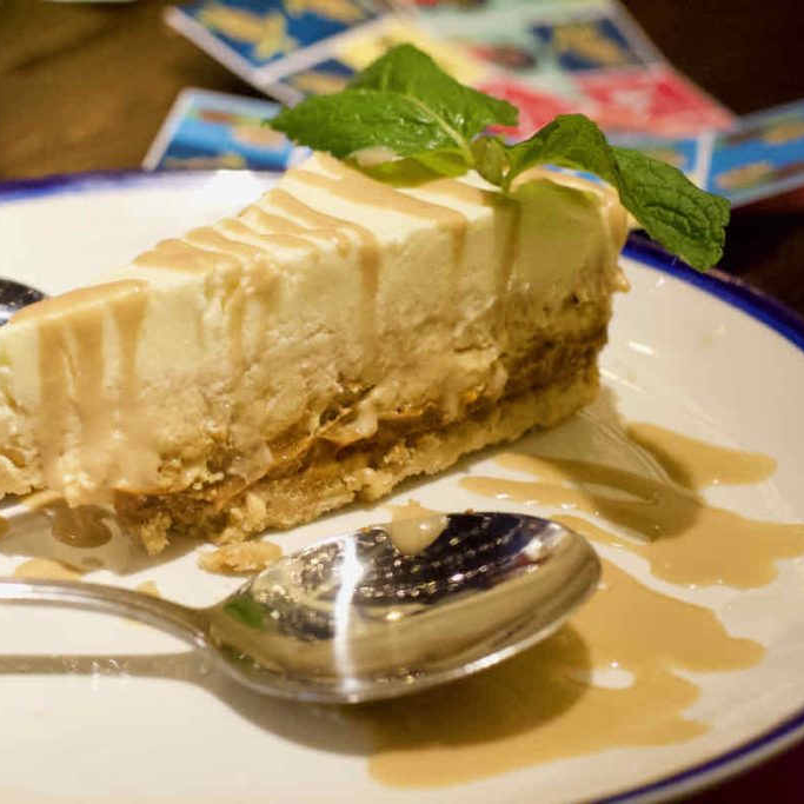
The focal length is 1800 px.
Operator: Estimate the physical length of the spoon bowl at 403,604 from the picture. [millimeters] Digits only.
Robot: 58
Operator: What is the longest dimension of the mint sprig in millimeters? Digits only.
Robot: 82
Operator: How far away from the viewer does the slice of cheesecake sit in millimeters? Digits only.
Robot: 303
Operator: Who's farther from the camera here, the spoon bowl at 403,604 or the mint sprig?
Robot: mint sprig
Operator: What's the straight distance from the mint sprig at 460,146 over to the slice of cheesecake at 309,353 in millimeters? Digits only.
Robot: 49
